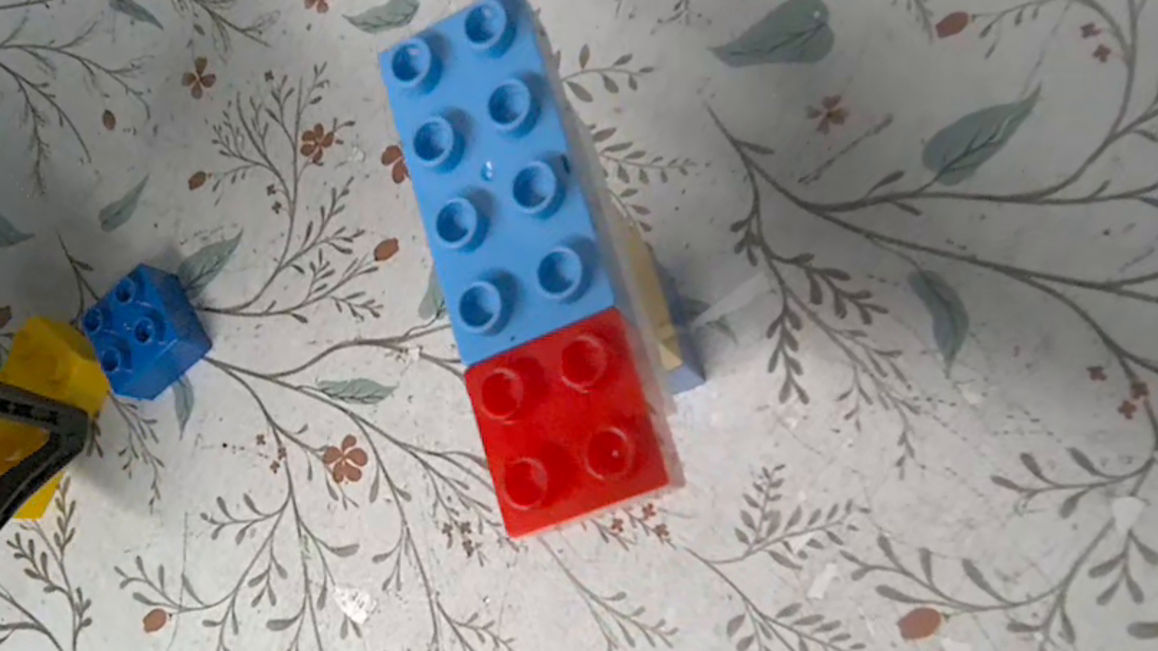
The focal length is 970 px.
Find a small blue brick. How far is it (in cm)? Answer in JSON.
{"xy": [150, 339], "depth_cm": 32.5}
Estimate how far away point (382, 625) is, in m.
0.312
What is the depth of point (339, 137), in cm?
33.4
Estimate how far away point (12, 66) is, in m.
0.389
